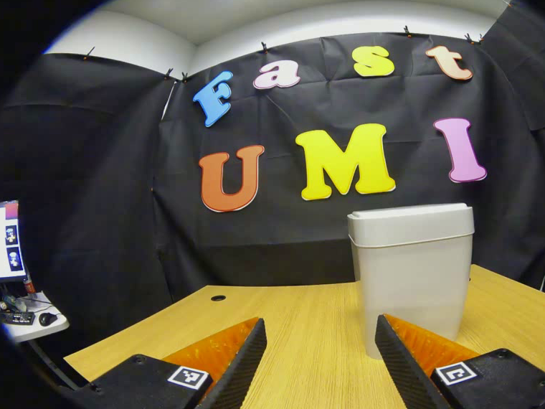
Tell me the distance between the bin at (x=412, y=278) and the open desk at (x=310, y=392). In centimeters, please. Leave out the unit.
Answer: 24.5
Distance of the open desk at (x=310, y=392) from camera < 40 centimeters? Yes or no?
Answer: Yes.
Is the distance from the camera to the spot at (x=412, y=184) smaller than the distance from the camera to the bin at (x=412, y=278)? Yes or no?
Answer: No.
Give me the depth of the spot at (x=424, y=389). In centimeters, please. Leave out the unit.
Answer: 4.3
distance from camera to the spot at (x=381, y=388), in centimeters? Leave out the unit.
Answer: 19.3
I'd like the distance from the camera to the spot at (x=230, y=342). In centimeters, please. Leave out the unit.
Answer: 10.4
